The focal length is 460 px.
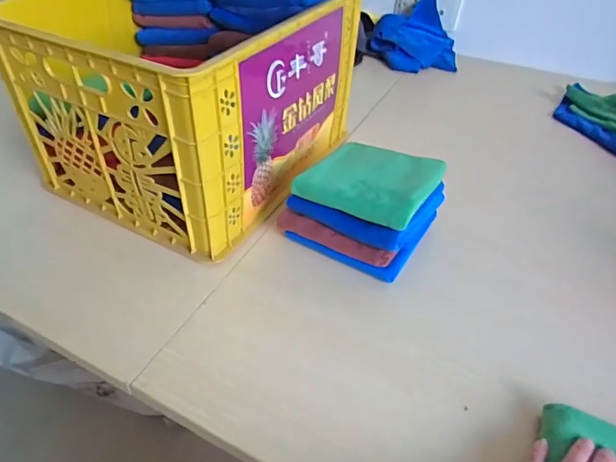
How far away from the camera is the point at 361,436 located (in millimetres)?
481

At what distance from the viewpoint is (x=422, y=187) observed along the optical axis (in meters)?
0.627

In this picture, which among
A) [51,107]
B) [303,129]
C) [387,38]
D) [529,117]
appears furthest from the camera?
[387,38]

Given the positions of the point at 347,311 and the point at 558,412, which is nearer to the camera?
the point at 558,412

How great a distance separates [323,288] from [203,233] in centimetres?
18.2

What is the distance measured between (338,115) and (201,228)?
0.412 meters

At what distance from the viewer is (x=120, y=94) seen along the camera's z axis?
545 mm

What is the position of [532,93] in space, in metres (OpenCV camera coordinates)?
(0.578, -0.354, 1.199)

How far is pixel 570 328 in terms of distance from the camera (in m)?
0.665

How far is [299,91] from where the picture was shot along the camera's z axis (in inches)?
27.25

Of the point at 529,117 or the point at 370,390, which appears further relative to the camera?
the point at 529,117

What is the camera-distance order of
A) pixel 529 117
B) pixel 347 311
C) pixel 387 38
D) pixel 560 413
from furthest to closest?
1. pixel 387 38
2. pixel 529 117
3. pixel 347 311
4. pixel 560 413

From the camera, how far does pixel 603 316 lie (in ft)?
2.102

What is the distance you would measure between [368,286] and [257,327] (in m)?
0.161

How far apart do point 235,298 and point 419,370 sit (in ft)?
0.811

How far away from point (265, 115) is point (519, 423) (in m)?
0.479

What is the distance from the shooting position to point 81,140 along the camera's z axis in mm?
642

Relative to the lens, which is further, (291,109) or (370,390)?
(291,109)

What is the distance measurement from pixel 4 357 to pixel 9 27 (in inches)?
38.39

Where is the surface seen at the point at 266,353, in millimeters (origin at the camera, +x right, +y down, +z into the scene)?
(-48, 142, 532)

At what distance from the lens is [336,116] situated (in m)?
0.888

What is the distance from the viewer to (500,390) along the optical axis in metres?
0.516

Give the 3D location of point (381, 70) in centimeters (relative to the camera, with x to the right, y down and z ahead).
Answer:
(20.4, -44.9, 128.3)
